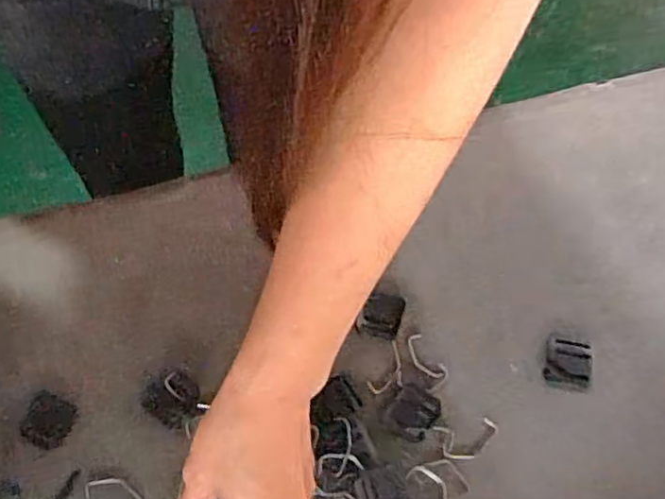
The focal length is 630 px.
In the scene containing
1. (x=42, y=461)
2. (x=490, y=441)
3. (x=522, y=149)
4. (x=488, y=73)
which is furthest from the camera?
(x=522, y=149)

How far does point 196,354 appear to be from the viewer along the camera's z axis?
41.6cm

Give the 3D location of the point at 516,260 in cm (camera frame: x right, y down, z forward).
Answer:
(12.4, 1.2, 47.7)

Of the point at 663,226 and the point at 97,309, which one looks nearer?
the point at 97,309

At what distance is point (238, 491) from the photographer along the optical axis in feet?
0.984

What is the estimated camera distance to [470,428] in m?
0.422

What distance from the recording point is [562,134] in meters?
0.512

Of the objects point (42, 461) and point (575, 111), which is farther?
point (575, 111)

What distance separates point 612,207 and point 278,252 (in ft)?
0.989

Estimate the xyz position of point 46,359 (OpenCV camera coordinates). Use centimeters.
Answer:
(-19.7, 7.5, 40.6)

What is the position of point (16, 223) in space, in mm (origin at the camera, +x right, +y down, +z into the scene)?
(-235, -20, 447)

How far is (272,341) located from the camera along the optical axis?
11.33 inches

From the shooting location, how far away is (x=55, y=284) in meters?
0.431

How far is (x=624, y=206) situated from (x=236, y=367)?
330 mm

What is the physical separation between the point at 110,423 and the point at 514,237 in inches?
12.18

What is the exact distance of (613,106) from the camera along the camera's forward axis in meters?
0.521

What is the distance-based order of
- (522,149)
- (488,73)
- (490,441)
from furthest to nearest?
(522,149) > (490,441) > (488,73)

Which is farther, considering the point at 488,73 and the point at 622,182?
the point at 622,182

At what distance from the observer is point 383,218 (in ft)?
0.922

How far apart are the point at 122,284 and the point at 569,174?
0.331 meters

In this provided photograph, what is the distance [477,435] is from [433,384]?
0.043 metres

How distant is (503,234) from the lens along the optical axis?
481 mm

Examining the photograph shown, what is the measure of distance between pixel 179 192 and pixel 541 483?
31.4 cm
